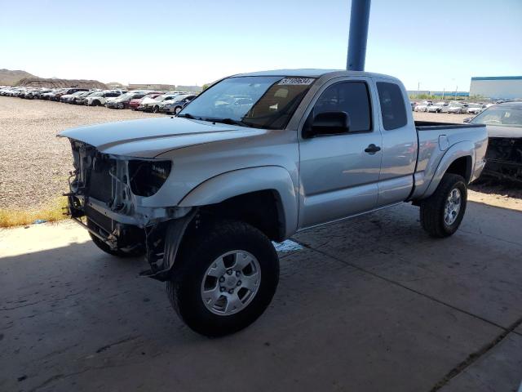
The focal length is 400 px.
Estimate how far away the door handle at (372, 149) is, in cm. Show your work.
Opposite edges: (364, 149), (381, 149)
Real size ~ 16.1 cm
Size in the image = 381 - 364 = 17 px
Distance from the camera = focal length * real size / size in the image = 400 * 16.1 / 17 = 378.8 cm
